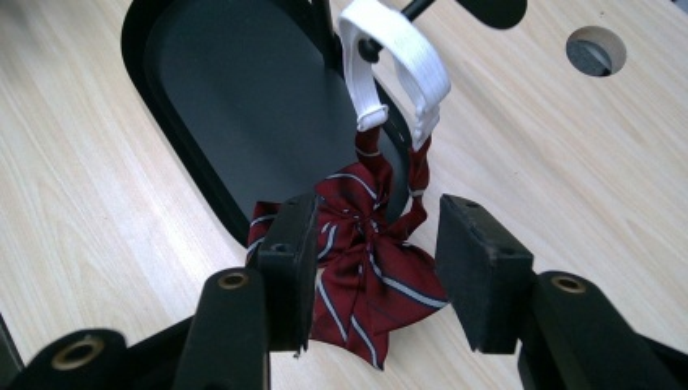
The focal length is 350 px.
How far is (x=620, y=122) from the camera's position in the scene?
28.7cm

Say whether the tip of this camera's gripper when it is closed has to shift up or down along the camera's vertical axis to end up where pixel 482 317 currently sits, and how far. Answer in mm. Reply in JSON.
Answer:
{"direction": "down", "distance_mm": 20}

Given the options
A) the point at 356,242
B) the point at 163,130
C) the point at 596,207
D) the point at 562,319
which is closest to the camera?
the point at 562,319

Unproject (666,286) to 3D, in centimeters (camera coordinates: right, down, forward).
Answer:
(23.7, 6.8, 25.7)

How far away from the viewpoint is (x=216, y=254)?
0.910 ft

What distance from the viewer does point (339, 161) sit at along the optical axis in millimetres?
289

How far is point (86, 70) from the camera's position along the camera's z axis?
32.2 centimetres

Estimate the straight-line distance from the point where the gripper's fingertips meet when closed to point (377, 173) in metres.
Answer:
0.136

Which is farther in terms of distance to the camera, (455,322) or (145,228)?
(145,228)

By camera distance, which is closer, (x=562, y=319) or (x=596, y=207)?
(x=562, y=319)

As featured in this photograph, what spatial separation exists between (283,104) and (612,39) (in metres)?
0.296

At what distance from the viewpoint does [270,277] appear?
0.236 feet

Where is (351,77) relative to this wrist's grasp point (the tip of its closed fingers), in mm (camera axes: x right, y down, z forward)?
(-6, -54, 29)

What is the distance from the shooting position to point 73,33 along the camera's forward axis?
333 mm

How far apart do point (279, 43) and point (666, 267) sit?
35.7 cm

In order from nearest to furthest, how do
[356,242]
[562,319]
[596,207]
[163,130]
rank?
[562,319]
[356,242]
[596,207]
[163,130]

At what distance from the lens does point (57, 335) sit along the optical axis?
0.269 meters

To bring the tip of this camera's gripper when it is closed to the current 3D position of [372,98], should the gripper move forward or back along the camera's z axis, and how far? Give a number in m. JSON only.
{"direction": "forward", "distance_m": 0.046}

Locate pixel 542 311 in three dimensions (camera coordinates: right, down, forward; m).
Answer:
(0.036, 0.021, 0.064)

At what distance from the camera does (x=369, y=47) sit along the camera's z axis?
108 millimetres

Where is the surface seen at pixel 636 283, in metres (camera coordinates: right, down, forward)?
(0.217, 0.066, 0.259)

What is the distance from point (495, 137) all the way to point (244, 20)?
0.808ft

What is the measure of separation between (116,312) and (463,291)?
285 mm

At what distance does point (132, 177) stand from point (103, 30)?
0.155m

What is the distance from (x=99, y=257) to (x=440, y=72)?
0.977 ft

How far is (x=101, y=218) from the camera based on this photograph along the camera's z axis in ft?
0.947

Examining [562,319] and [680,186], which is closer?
[562,319]
